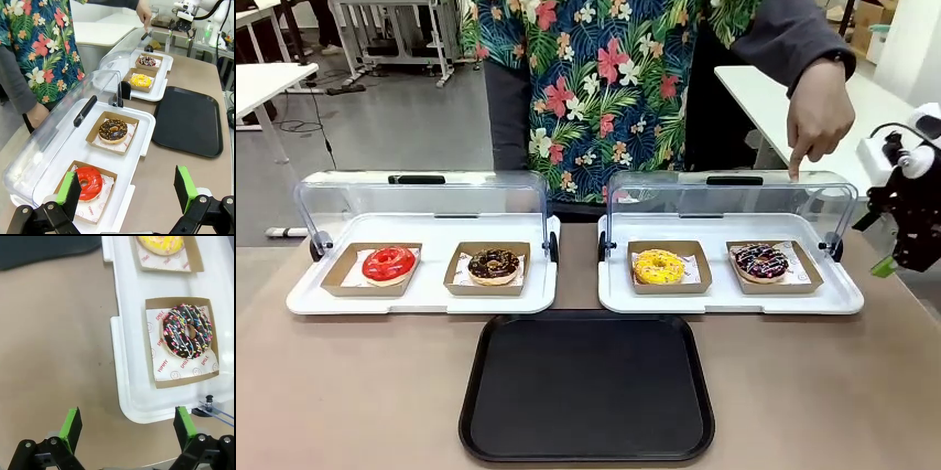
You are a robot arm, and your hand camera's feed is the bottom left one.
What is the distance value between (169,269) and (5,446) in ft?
1.569

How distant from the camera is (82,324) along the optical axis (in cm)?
29.3

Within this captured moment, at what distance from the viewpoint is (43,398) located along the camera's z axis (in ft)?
0.959

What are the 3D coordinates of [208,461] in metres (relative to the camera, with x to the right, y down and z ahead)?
(0.054, 0.063, 0.081)

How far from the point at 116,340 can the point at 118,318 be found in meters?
0.035

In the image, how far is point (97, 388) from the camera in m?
0.294

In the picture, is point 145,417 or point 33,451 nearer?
point 33,451

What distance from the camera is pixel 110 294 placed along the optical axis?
293mm

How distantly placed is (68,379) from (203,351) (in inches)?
9.18

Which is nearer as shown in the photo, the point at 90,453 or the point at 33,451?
the point at 33,451

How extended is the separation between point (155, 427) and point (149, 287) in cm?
24.7

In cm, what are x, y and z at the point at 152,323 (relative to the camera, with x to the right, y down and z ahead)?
(5.8, -4.8, 28.6)

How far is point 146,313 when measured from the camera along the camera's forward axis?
284 millimetres

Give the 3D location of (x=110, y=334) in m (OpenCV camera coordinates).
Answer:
(-0.011, -0.030, 0.292)

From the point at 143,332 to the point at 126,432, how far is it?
0.582 feet

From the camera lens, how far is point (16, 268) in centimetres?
28.6

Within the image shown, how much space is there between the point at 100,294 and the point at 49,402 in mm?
208

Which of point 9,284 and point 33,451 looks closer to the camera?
point 33,451

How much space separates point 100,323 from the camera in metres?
0.293

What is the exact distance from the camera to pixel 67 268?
0.288 metres

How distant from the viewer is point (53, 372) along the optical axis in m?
0.292
